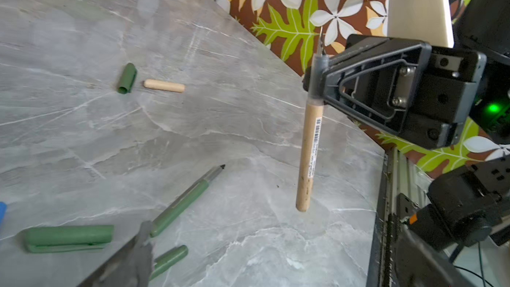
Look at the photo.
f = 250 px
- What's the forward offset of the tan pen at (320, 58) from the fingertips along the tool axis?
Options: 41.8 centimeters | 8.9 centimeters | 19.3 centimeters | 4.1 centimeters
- 8.9 centimeters
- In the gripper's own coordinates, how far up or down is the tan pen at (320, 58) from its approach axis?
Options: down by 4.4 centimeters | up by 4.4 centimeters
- up by 4.4 centimeters
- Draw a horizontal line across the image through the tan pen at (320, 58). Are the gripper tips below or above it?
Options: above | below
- below
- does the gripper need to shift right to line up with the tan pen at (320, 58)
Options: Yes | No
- Yes
